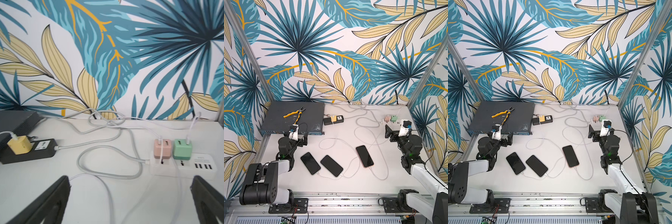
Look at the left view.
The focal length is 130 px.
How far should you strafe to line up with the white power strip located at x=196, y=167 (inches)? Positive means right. 6.4
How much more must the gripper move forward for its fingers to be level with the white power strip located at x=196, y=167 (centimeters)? 15.8
